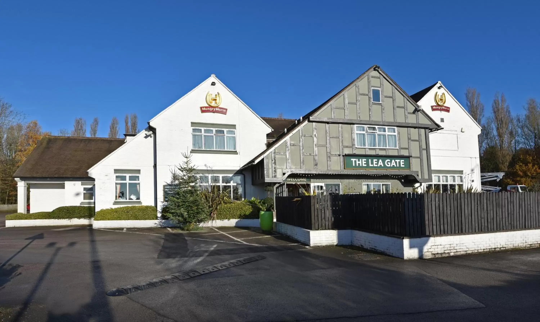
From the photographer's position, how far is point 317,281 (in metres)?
8.22

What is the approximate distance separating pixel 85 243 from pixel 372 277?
11.2m

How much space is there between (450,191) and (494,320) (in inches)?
258

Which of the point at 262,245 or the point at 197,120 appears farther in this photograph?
the point at 197,120

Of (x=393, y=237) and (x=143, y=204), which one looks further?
(x=143, y=204)

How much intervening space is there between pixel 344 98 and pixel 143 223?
1296cm

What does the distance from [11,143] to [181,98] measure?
33216mm

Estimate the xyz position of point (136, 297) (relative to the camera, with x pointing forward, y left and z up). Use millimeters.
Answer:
(7082, 2559, -2607)

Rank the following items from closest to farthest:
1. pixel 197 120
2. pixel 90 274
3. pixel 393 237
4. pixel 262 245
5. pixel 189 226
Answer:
pixel 90 274 → pixel 393 237 → pixel 262 245 → pixel 189 226 → pixel 197 120

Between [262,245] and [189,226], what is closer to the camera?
[262,245]

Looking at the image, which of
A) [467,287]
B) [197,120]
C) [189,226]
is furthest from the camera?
[197,120]

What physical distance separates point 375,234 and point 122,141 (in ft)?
74.0

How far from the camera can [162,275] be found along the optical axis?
29.3 feet

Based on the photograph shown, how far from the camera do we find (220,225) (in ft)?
65.0

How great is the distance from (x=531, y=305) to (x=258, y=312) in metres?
4.64

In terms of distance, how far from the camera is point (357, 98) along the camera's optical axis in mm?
20875

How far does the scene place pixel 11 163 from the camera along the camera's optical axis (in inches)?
1660

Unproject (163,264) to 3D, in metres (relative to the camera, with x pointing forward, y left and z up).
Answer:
(10.31, 2.97, -2.87)

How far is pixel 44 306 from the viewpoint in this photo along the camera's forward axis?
21.6 feet

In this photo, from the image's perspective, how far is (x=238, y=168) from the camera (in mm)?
21844

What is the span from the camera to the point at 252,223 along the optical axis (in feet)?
65.3

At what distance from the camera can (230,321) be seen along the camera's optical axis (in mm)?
5746

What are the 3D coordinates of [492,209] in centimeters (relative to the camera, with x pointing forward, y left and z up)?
(1163, -701, -152)
